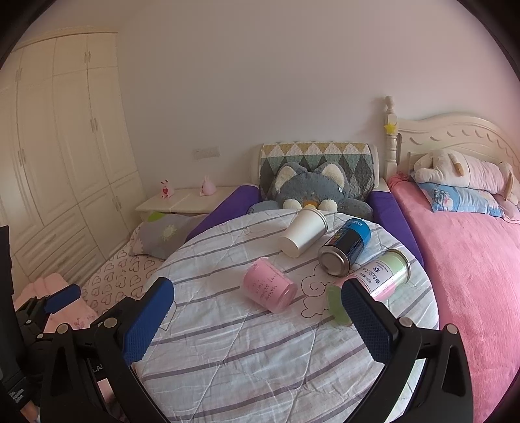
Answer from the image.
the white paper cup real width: 60 millimetres
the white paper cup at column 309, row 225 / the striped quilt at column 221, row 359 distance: 287 millimetres
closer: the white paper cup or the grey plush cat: the white paper cup
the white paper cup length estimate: 111 millimetres
